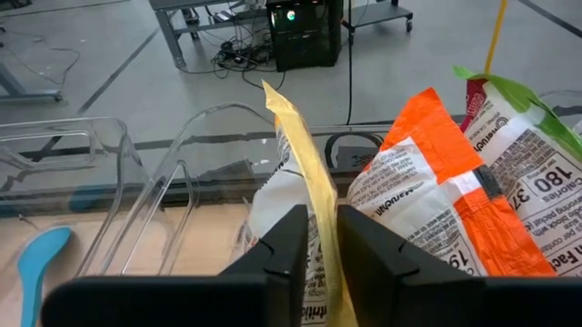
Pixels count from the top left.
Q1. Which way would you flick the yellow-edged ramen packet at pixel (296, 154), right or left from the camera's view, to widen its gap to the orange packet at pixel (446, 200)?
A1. left

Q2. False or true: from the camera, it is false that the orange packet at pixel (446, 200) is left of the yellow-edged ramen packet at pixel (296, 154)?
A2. true

